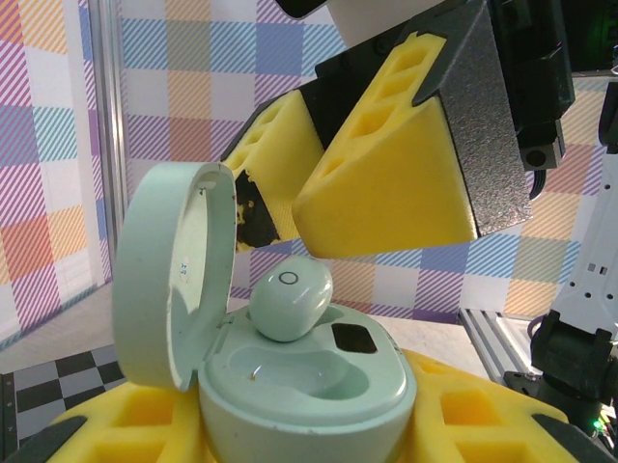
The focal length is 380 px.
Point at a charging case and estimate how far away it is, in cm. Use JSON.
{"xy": [314, 419], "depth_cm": 6.0}
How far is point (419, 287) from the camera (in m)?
0.77
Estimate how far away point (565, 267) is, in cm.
72.0
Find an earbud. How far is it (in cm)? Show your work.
Location: (291, 298)
Edges: (259, 330), (324, 265)
Size in the image = sqrt((324 - 259)**2 + (330 - 265)**2) = 92 px
Actual size ~ 2.0 cm
Distance = focal length * actual size / size in the image = 380 * 2.0 / 92 = 8.3 cm
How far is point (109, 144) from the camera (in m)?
0.76
